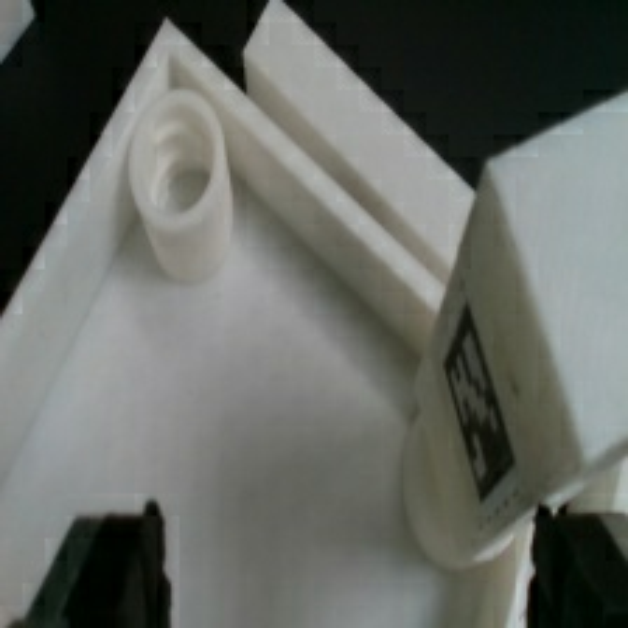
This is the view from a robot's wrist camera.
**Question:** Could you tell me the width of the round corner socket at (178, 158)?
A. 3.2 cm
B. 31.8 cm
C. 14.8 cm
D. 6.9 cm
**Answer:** A

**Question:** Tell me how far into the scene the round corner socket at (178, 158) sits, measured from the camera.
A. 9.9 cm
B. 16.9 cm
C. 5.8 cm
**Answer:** B

